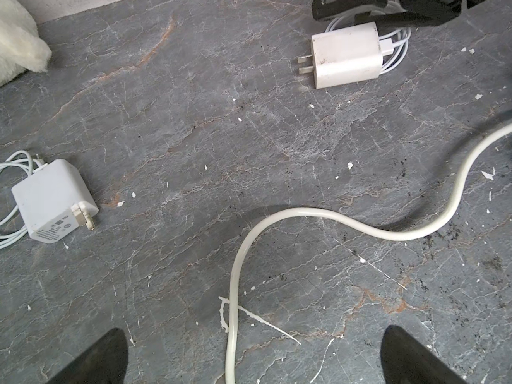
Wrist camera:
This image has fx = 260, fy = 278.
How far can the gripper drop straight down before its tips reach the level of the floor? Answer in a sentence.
The tips are 11.4 centimetres up.
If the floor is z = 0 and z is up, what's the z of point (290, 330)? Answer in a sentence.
It's 0.0 centimetres up.
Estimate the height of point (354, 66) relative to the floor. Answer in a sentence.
It's 2.2 centimetres up.
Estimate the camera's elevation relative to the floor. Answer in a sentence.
The camera is at 21.9 centimetres.
